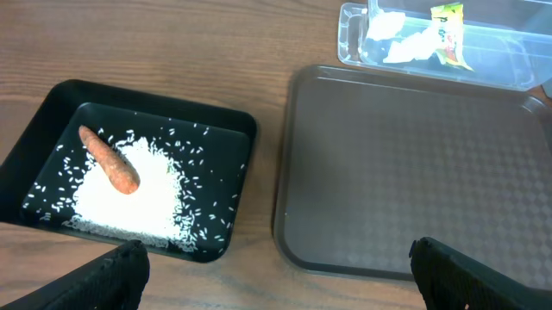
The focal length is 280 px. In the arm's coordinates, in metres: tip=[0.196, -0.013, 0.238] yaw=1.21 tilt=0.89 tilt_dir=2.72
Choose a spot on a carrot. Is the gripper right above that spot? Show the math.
Carrot: at (122, 175)
Where the gripper would land: (259, 275)
Error right in the picture ~ -0.165 m
Error up in the picture ~ 0.104 m
Picture right, in the arm's axes = (cos(yaw), sin(yaw)) = (cos(1.21), sin(1.21)) = (0.353, 0.936)
Picture up, in the arm's axes = (-sin(yaw), cos(yaw)) = (-0.936, 0.353)
Move = error right * picture right + error up * picture up = -0.165 * (0.353, 0.936) + 0.104 * (-0.936, 0.353) = (-0.156, -0.118) m
Goal = tip + move = (0.196, -0.013) + (-0.156, -0.118) = (0.040, -0.131) m
Distance to move = sqrt((-0.156)**2 + (-0.118)**2) = 0.196 m
Lined up (within 0.02 m)? 0.196 >= 0.02, so no
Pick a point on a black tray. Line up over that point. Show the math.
Black tray: at (417, 158)
Where the gripper would land: (259, 275)
Error right in the picture ~ 0.216 m
Error up in the picture ~ 0.153 m
Picture right, in the arm's axes = (cos(yaw), sin(yaw)) = (cos(1.21), sin(1.21)) = (0.353, 0.936)
Picture up, in the arm's axes = (-sin(yaw), cos(yaw)) = (-0.936, 0.353)
Move = error right * picture right + error up * picture up = 0.216 * (0.353, 0.936) + 0.153 * (-0.936, 0.353) = (-0.067, 0.256) m
Goal = tip + move = (0.196, -0.013) + (-0.067, 0.256) = (0.129, 0.243) m
Distance to move = sqrt((-0.067)**2 + 0.256**2) = 0.265 m
Lined up before the move (within 0.02 m)? 0.265 >= 0.02, so no
